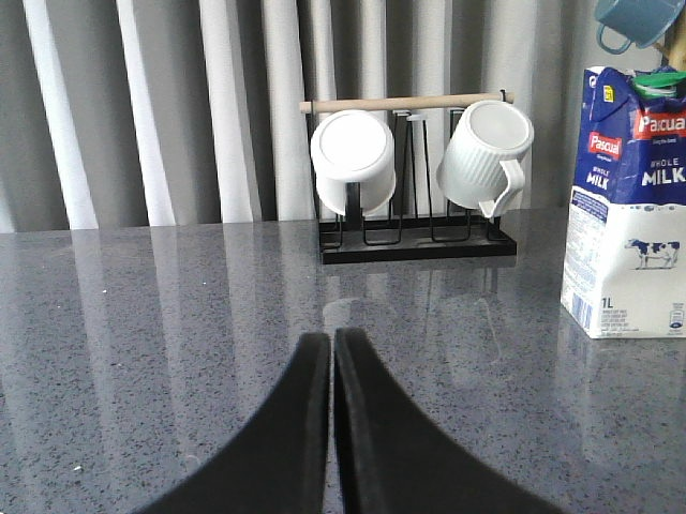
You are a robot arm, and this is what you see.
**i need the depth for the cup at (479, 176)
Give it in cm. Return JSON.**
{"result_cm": 55.2}

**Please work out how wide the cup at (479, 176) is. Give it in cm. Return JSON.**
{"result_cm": 8.4}

